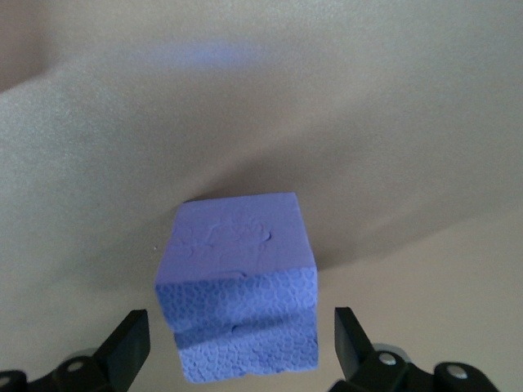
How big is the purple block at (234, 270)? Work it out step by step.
Actual size ≈ 7.9 cm
Edge pixels: (226, 198), (247, 372)
Apparent size = sqrt((247 - 226)^2 + (372 - 198)^2) = 175 px
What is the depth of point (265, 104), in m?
0.14
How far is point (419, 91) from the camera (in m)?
0.14
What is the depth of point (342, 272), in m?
0.19
